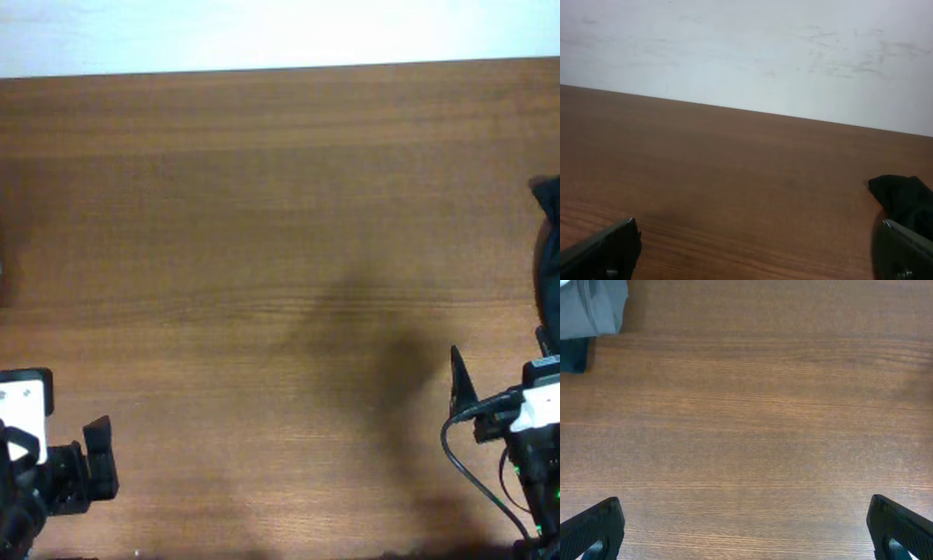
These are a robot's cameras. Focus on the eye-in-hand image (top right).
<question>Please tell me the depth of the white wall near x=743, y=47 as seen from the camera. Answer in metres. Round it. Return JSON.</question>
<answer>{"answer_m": 0.57}</answer>
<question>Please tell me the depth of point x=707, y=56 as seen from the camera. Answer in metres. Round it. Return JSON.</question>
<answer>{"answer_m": 0.60}</answer>
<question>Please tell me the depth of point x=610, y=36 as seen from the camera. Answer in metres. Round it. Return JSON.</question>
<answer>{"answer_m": 0.62}</answer>
